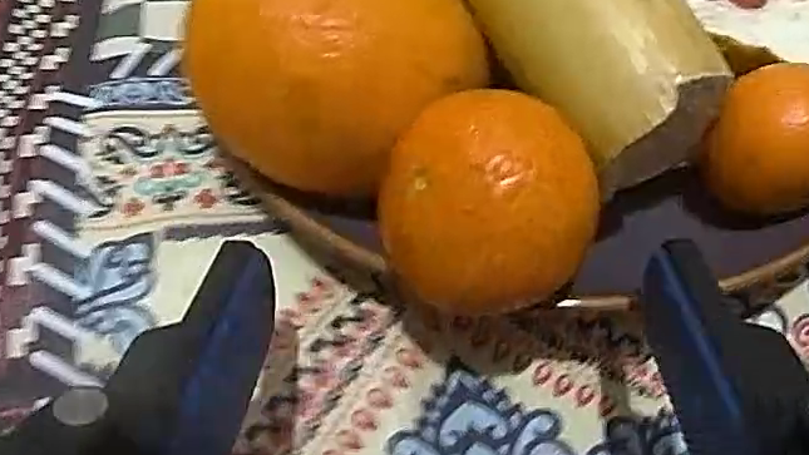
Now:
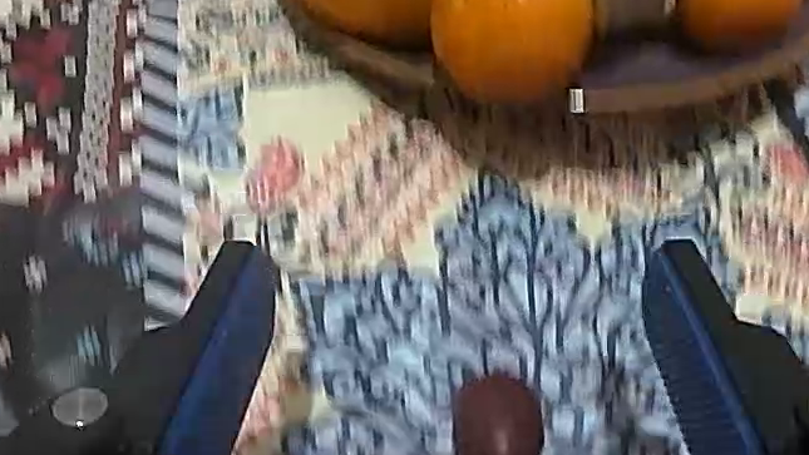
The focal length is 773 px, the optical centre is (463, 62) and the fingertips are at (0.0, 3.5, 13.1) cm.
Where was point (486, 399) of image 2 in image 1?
out of view
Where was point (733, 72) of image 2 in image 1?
[767, 250]
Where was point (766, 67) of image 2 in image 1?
[807, 235]
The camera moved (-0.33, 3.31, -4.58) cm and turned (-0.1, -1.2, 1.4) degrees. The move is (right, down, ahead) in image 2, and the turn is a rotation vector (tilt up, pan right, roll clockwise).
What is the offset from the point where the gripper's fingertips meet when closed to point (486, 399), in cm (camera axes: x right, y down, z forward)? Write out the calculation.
In image 1: out of view, so can't triangulate
Estimated depth ≈ 15.1 cm
Right of the camera ≈ 0.5 cm
Down from the camera ≈ 7.1 cm
Offset = (right, down, depth) − fingertips = (0.5, 7.1, 15.1) − (0.0, 3.5, 13.1) = (0.5, 3.6, 2.0) cm
If I closed now, would that point be between the fingertips? no
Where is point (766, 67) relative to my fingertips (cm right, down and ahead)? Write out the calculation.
In image 1: (807, 235)
Lens distortion: too large to triangulate
Estimated depth ≈ 18.3 cm
Right of the camera ≈ 7.6 cm
Down from the camera ≈ 0.1 cm
Offset = (right, down, depth) − fingertips = (7.6, 0.1, 18.3) − (0.0, 3.5, 13.1) = (7.6, -3.4, 5.2) cm
If I closed now, would that point be between the fingertips? no
